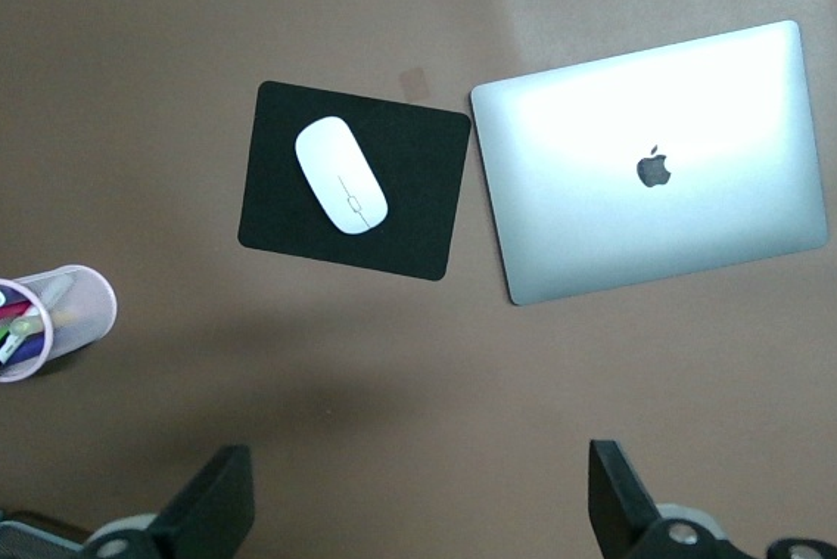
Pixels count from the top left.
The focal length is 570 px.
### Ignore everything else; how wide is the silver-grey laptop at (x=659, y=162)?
Roughly 20.8 centimetres.

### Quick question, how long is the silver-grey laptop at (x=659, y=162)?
Roughly 30.1 centimetres.

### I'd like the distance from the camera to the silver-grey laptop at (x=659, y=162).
Roughly 52.9 centimetres.

